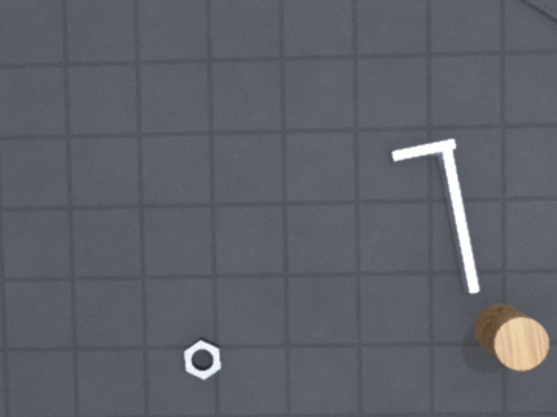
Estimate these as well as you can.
Operator: Are the camera and the cylinder seen at column 511, row 336 separated by more than 80 centimeters?
Robot: no
Operator: how far away is the spot at column 367, row 98 from the hex key seen at column 453, row 200
Robot: Somewhere around 6.1 centimeters.
Operator: Where along the depth axis is the hex key seen at column 453, row 200, counting from the camera?
Robot: 41.3 centimeters, roughly.
Operator: From where this photo was taken, how far away is the nut seen at column 194, row 365?
Robot: Close to 41.5 centimeters.
Operator: Work out how far the spot at column 105, row 105 is from the camera's viewpoint.
Robot: Depth: 41.2 centimeters.
